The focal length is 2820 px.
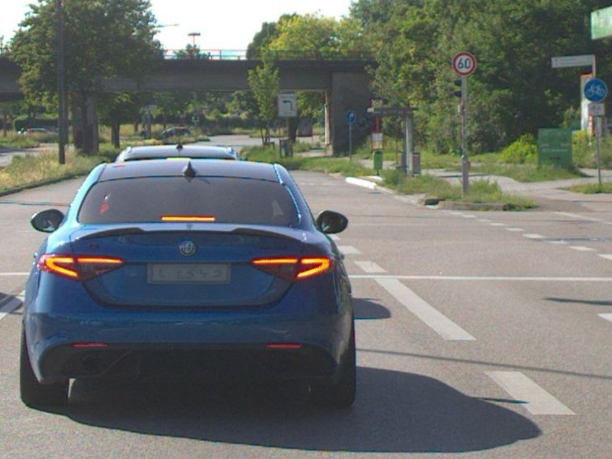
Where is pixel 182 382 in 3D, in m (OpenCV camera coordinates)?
(-0.68, 0.84, 15.60)

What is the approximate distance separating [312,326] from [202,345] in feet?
2.00

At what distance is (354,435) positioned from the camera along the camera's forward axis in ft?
48.5

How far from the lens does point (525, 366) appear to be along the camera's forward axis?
19373mm

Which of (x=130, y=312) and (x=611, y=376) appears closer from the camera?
(x=130, y=312)

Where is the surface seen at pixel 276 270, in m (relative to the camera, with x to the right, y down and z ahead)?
(-0.16, 0.22, 15.33)

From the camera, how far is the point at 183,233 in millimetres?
15377

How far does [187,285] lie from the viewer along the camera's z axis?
50.3 feet

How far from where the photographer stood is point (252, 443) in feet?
47.2

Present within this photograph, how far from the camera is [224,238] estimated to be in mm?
15320

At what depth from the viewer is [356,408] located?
16.1m

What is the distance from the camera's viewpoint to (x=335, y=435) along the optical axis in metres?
14.8

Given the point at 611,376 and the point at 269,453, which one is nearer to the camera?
the point at 269,453

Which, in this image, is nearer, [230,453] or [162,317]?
[230,453]

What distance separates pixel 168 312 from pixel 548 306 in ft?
38.4

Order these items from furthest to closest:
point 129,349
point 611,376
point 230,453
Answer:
1. point 611,376
2. point 129,349
3. point 230,453

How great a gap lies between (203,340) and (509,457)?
211cm

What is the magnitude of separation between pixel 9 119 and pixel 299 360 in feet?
185

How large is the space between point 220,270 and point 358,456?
186 cm

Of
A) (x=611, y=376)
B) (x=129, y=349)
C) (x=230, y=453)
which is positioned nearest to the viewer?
(x=230, y=453)

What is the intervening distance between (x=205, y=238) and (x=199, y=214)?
0.54 metres

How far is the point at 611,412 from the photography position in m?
16.2

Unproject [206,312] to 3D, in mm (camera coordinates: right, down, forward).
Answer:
(-545, 452, 15302)
